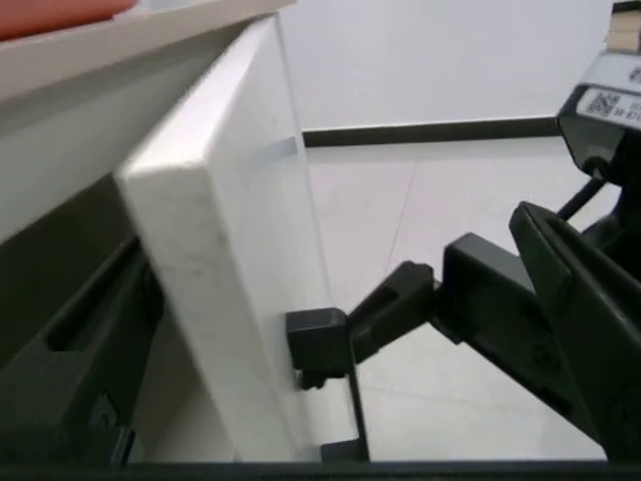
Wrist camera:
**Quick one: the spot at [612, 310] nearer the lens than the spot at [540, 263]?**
yes

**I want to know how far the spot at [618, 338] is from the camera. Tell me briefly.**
The depth is 8.2 centimeters.

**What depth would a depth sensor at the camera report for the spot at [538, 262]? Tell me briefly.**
Roughly 11.1 centimeters from the viewpoint.

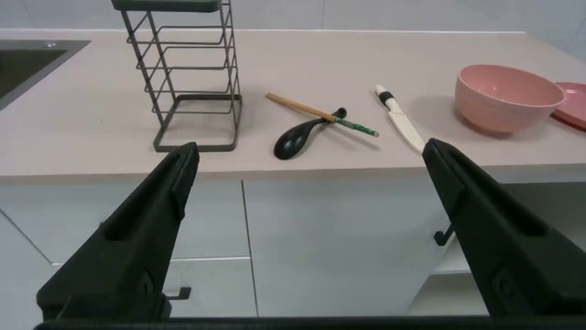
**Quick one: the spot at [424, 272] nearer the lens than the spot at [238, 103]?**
no

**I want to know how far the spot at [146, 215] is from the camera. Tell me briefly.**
The depth is 9.1 centimeters.

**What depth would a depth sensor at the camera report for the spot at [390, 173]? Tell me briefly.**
Roughly 41.7 centimeters from the viewpoint.

